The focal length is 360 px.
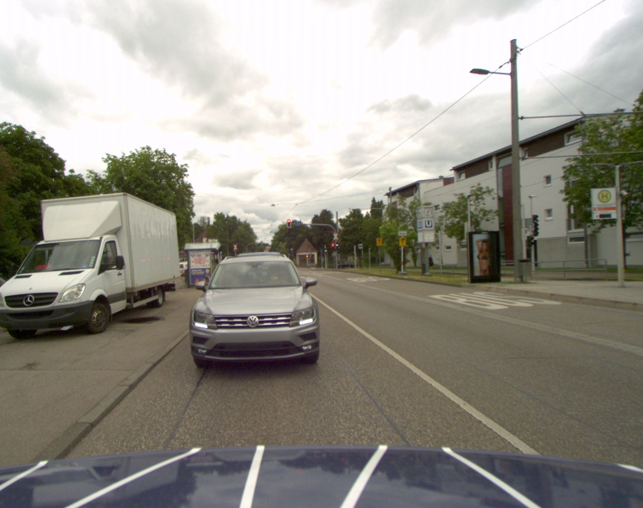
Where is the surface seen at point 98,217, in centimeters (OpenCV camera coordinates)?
(-556, -92, 822)

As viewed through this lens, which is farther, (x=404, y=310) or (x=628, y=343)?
(x=404, y=310)

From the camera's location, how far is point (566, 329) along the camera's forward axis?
28.6 ft

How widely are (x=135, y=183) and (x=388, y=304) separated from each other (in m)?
38.6

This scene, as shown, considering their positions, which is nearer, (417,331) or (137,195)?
(417,331)

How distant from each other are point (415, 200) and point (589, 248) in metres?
21.2

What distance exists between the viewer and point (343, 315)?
34.8 ft

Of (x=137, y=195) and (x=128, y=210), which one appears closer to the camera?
(x=128, y=210)

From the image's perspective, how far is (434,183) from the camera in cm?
4972

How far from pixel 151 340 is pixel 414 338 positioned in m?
5.50

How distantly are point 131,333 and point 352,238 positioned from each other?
184ft

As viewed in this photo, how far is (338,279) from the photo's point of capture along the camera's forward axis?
93.4ft

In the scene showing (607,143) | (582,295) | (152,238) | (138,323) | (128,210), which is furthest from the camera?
(607,143)

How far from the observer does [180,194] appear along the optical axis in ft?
161

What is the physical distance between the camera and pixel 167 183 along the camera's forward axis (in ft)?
160

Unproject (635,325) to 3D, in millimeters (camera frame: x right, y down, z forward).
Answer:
(6558, 1554, 8995)

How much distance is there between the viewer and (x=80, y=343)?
6.82m

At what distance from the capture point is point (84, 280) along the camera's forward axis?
6898mm

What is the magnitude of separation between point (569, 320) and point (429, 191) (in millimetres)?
40726

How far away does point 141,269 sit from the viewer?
370 inches

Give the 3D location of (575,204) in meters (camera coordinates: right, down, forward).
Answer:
(15.47, -3.06, 25.96)

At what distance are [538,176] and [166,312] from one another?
33.0 meters

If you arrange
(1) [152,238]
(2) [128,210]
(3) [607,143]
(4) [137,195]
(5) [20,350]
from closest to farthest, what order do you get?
(5) [20,350] < (2) [128,210] < (1) [152,238] < (3) [607,143] < (4) [137,195]
